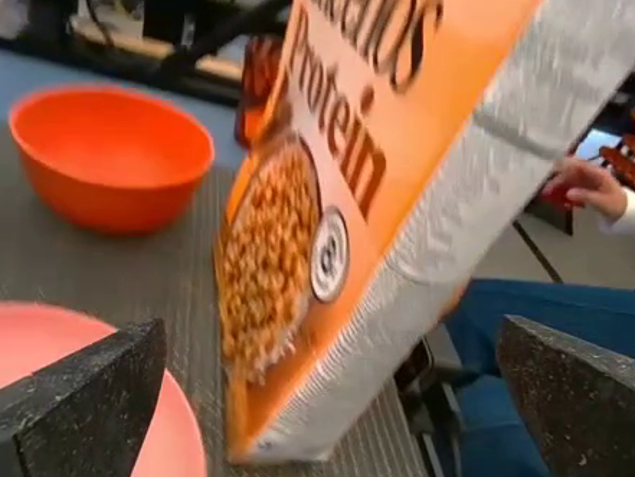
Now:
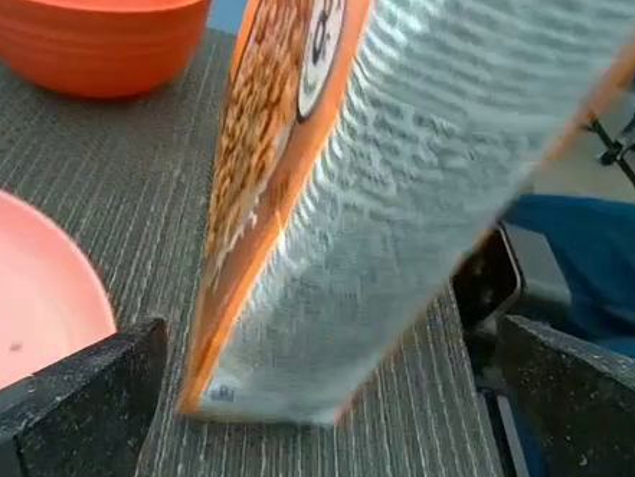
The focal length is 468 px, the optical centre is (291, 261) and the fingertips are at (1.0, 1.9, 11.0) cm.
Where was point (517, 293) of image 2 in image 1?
[429, 366]
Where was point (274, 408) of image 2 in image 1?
[295, 452]
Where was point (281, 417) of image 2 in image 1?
[297, 458]
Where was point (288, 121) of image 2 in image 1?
[305, 293]
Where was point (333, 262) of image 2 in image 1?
[346, 375]
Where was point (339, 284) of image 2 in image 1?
[348, 383]
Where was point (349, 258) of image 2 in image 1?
[354, 373]
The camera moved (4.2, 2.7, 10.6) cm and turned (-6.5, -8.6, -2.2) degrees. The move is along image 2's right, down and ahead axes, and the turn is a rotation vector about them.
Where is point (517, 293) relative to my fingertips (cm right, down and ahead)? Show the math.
In image 1: (429, 366)
Lens distortion: small
Corrected for the turn = (429, 366) rotated by (6.5, 8.6, 2.2) degrees = (502, 322)
Disparity in y = 322 − 293 = 29 px
Pixels from centre = 322 − 261 = 61 px
Depth = (focal length × move down − pixels from centre × move ahead) ÷ disparity = (468 × 2.7 − 61 × 10.6) ÷ 29 = (1263.6 − 646.6) ÷ 29 = 617 ÷ 29 = 21.3 cm
Right of the camera = (x − centre x) × depth ÷ focal length = (517 − 291) × 21.3 ÷ 468 = 10.3 cm
Down from the camera = (y − centre y) × depth ÷ focal length = (293 − 261) × 21.3 ÷ 468 = 1.5 cm
Offset = (right, down, depth) − fingertips = (10.3, 1.5, 21.3) − (1.0, 1.9, 11.0) = (9.3, -0.4, 10.3) cm
Between the fingers? no
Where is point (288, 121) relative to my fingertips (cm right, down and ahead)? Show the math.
In image 1: (305, 293)
Lens distortion: small
Corrected for the turn = (305, 293) rotated by (6.5, 8.6, 2.2) degrees = (376, 242)
Disparity in y = 242 − 121 = 121 px
Pixels from centre = 242 − 261 = -19 px
Depth = (focal length × move down − pixels from centre × move ahead) ÷ disparity = (468 × 2.7 − (-19) × 10.6) ÷ 121 = (1263.6 − (-201.4)) ÷ 121 = 1465 ÷ 121 = 12.1 cm
Right of the camera = (x − centre x) × depth ÷ focal length = (288 − 291) × 12.1 ÷ 468 = -0.1 cm
Down from the camera = (y − centre y) × depth ÷ focal length = (121 − 261) × 12.1 ÷ 468 = -3.6 cm
Offset = (right, down, depth) − fingertips = (-0.1, -3.6, 12.1) − (1.0, 1.9, 11.0) = (-1.1, -5.5, 1.1) cm
Between the fingers? no
